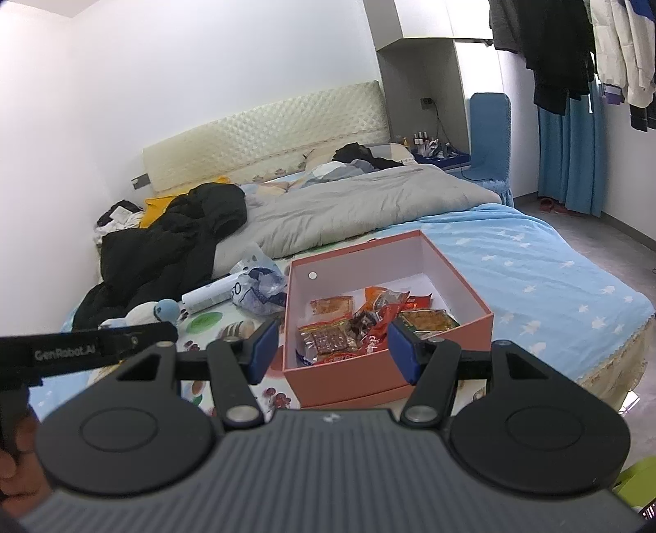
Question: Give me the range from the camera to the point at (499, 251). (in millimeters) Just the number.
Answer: 705

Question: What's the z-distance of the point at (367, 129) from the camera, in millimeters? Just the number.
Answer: 2030

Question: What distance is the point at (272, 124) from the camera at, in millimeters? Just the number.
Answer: 1932

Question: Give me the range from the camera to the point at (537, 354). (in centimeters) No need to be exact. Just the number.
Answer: 41

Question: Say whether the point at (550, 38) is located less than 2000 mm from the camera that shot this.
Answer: Yes.

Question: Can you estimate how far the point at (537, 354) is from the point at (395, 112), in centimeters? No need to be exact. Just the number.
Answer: 203

